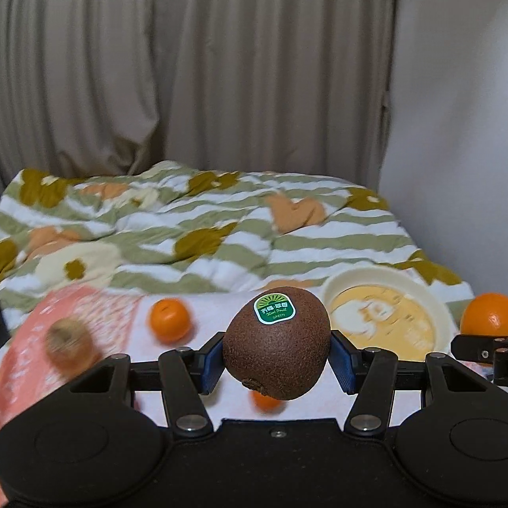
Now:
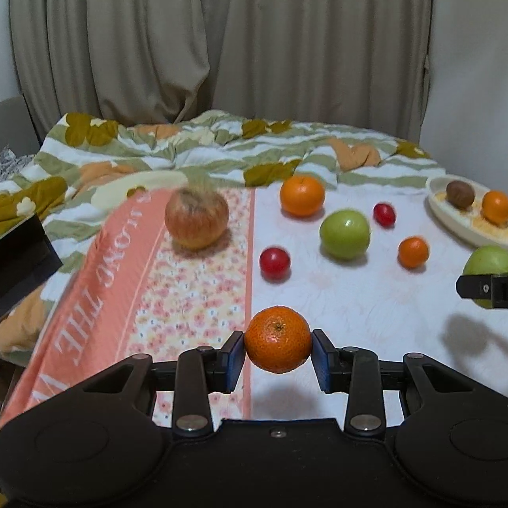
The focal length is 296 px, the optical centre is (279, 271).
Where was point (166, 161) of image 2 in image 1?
[108, 226]
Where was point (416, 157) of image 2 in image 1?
[368, 209]
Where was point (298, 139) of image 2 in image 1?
[242, 195]
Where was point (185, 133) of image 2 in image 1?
[131, 192]
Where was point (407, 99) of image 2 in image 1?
[366, 140]
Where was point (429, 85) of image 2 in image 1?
[389, 124]
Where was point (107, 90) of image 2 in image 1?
[63, 141]
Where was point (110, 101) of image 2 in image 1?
[66, 152]
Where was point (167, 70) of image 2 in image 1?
[118, 122]
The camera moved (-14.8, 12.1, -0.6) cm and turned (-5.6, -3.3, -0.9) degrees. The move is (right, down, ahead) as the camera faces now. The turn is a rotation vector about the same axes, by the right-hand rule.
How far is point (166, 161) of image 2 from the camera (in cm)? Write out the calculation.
Same point in image 1: (108, 226)
Lens distortion: too large to triangulate
Depth ≈ 88.9 cm
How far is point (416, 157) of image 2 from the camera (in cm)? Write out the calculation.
Same point in image 1: (368, 209)
Lens distortion: too large to triangulate
Depth ≈ 104.7 cm
